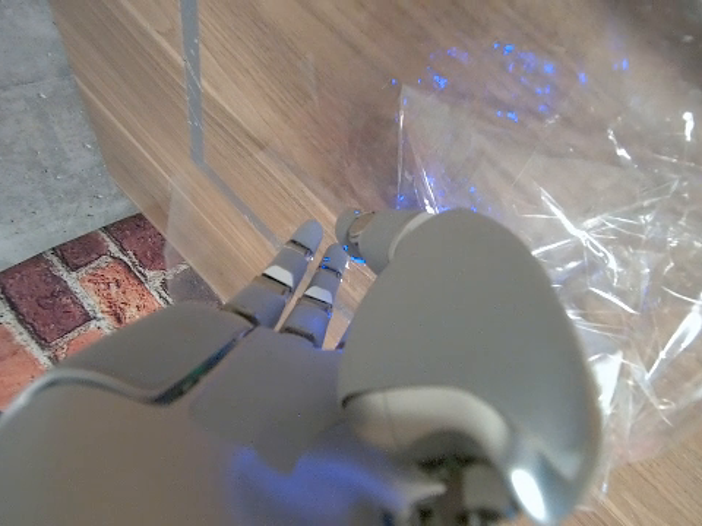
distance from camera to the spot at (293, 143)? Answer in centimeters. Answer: approx. 23.3cm
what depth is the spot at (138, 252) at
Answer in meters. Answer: approx. 0.534m
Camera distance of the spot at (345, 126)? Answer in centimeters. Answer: approx. 19.5cm
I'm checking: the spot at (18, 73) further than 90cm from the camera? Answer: no
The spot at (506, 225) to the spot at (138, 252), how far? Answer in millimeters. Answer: approx. 553mm
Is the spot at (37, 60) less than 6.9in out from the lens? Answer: no
